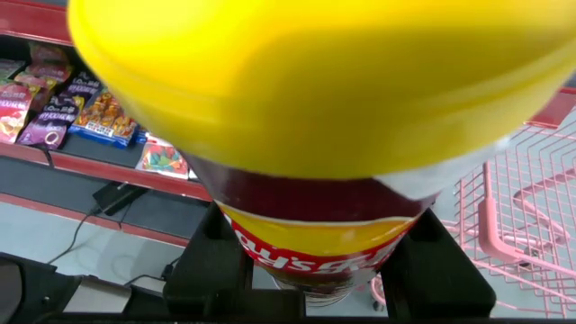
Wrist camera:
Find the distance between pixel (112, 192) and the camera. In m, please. 1.054 meters.
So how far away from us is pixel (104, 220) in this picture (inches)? That's 41.3 inches.
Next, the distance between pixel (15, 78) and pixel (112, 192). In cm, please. The distance is about 43.6 centimeters.
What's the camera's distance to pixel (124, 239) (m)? Around 1.084 meters.
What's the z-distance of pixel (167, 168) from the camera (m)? 0.678 meters from the camera.
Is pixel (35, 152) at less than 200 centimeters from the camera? yes
